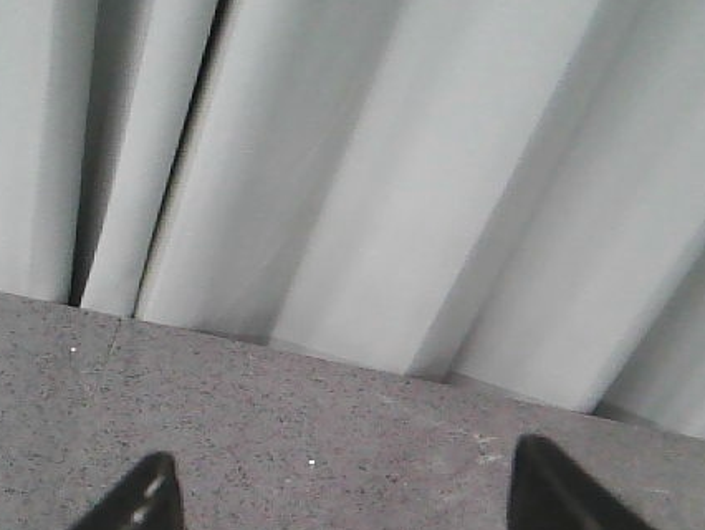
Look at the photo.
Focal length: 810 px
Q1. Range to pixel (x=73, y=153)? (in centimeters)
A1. 57.0

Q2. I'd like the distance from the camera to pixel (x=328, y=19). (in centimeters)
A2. 53.8

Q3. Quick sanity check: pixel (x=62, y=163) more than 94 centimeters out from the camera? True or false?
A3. false

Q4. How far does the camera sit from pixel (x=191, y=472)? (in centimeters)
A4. 55.0

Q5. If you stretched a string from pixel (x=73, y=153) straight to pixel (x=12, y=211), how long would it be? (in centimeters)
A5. 6.8

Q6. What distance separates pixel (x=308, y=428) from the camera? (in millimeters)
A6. 613

